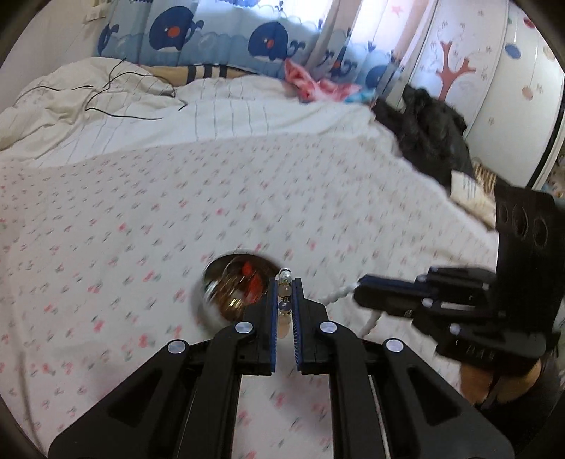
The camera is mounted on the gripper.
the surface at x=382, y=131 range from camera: 82 centimetres.
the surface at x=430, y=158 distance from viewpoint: 67 centimetres.
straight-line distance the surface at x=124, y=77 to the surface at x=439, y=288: 101 centimetres.
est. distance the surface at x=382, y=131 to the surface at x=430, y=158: 25 centimetres.
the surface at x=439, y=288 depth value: 13 centimetres.
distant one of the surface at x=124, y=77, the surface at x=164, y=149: The surface at x=124, y=77.
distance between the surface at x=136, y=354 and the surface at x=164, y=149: 40 centimetres.
